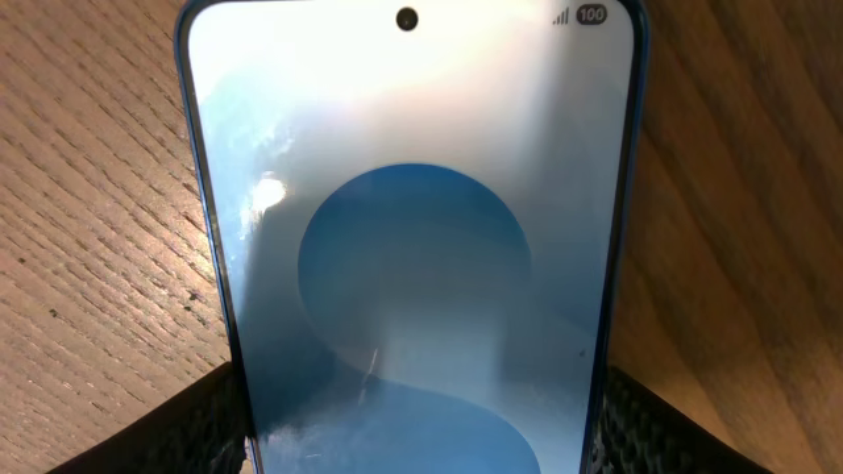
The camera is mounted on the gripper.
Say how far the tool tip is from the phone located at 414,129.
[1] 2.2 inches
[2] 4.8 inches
1
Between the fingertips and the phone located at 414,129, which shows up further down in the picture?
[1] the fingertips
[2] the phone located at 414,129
1
